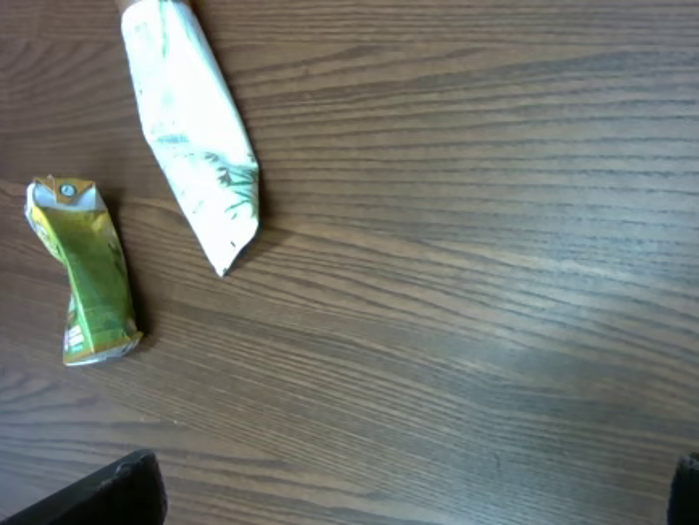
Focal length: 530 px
Q1. Tell me the along-axis distance from the gripper's tips to the yellow green tea packet located at (68,217).
A. 0.285 m
B. 0.439 m
C. 0.185 m
A1. A

Q2. how much left or right till im lined up with the yellow green tea packet located at (68,217)
A. left: 0.249 m
B. right: 0.249 m
A2. A

